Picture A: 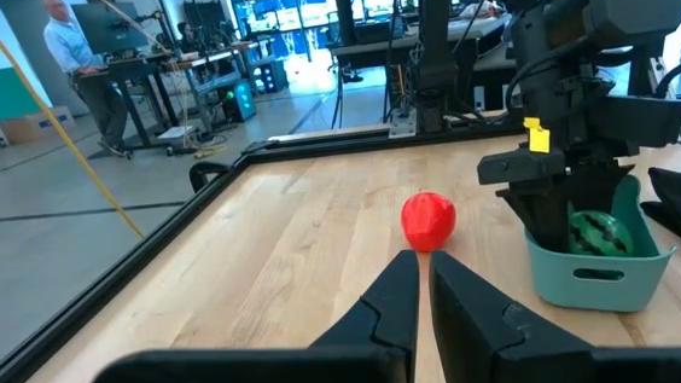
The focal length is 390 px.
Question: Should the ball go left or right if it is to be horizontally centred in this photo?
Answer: Left.

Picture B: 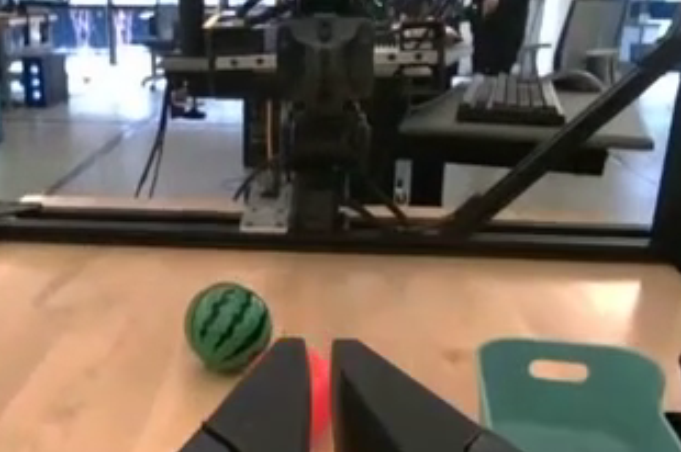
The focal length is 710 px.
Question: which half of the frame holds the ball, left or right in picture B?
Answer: Left.

